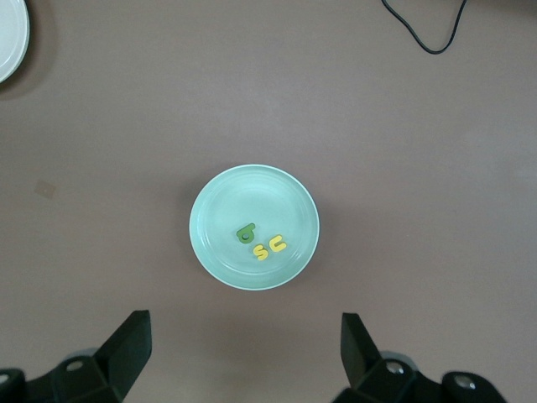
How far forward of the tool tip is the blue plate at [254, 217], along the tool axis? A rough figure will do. 35 cm
